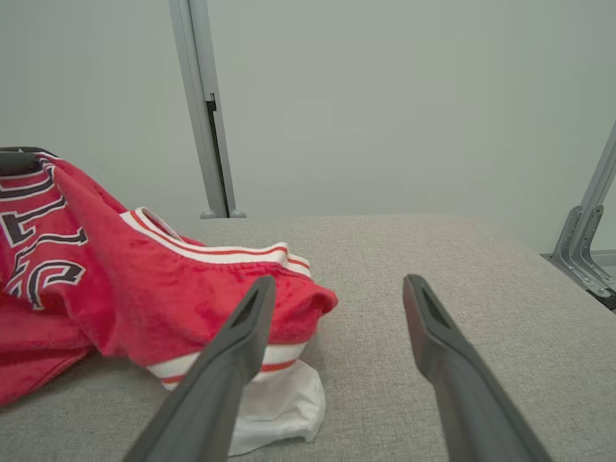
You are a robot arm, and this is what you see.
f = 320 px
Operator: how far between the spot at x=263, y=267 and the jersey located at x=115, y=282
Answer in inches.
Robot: 3.3
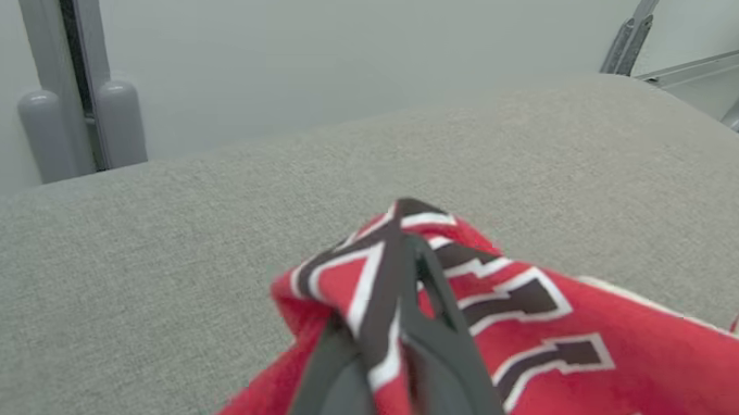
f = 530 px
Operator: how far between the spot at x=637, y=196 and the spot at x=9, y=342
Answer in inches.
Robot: 14.6
